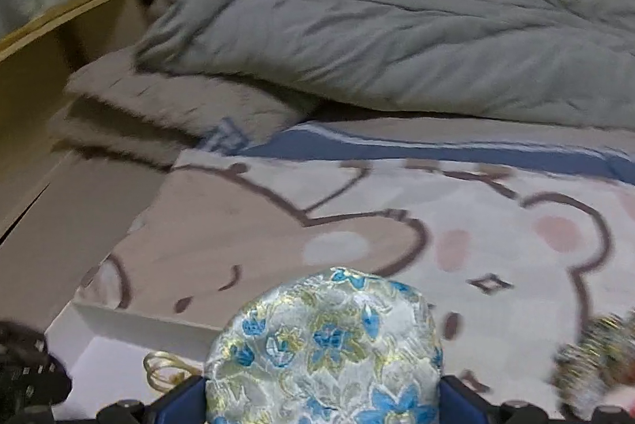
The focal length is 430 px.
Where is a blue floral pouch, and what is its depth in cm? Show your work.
Position in the image: (324, 374)
Endpoints: (205, 374), (437, 386)
Span in pixels = sqrt((437 - 205)**2 + (386 - 374)**2) = 232 px
Real span ~ 7.2 cm
Depth = focal length * real span / span in pixels = 430 * 7.2 / 232 = 13.3 cm
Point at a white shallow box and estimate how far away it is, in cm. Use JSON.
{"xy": [103, 345], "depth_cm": 39.3}
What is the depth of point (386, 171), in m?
0.471
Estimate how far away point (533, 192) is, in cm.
40.1
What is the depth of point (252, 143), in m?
0.593
